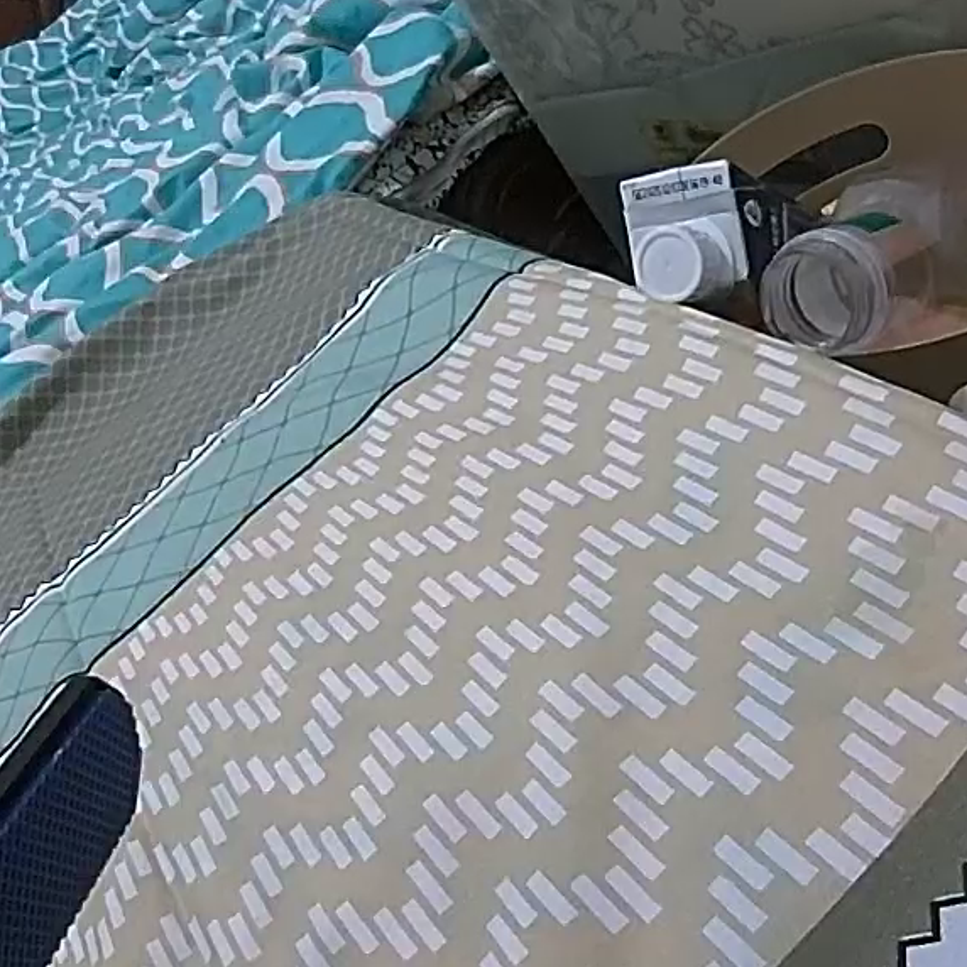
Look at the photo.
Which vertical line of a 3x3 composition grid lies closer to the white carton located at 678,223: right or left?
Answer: right
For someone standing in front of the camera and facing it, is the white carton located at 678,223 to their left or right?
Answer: left
